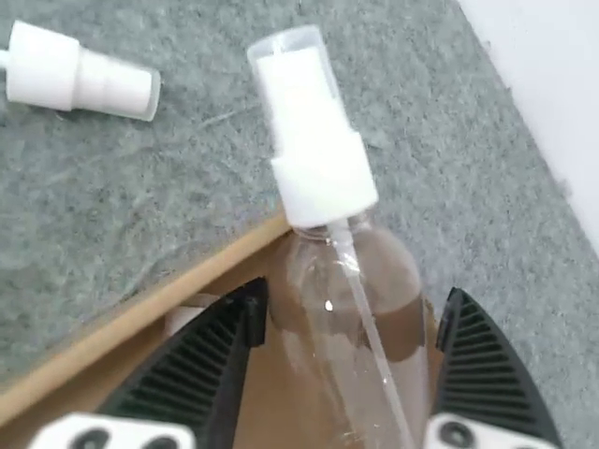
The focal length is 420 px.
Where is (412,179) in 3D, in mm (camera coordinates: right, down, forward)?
(55, -24, 221)

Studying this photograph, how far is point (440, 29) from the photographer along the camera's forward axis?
249mm

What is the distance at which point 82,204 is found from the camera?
14.7cm

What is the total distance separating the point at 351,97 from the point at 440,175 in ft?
0.21

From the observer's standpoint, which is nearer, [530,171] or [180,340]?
[180,340]

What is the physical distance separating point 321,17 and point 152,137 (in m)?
0.11

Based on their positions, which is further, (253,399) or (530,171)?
(530,171)

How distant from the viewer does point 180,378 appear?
92mm

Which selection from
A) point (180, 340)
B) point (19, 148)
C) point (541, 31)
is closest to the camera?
point (180, 340)

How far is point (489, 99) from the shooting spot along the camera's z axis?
0.833ft

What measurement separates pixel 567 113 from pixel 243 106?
18.8cm

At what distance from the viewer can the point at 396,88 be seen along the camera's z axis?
0.23 metres

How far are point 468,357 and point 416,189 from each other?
0.438 ft

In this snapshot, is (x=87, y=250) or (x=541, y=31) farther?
(x=541, y=31)

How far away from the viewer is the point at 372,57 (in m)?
0.22

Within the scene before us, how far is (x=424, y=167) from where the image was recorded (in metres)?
0.23

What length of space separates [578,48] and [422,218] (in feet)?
0.40

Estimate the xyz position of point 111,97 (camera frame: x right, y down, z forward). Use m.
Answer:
(-0.070, -0.046, 0.151)

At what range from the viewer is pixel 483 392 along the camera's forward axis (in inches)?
3.47

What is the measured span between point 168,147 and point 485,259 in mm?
175

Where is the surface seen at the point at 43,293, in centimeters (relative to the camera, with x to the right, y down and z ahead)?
(-8.6, 2.2, 13.7)

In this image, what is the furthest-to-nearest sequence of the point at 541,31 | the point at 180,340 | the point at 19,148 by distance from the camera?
the point at 541,31 → the point at 19,148 → the point at 180,340

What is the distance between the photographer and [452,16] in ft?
0.83
